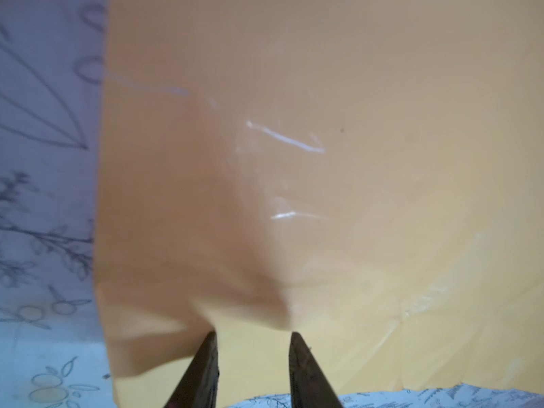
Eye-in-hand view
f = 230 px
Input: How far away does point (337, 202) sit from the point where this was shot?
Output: 7.3 cm
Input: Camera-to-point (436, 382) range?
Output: 19.4 cm
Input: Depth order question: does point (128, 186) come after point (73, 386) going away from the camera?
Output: No
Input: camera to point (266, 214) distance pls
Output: 6.9 cm
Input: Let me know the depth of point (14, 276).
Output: 5.7 cm
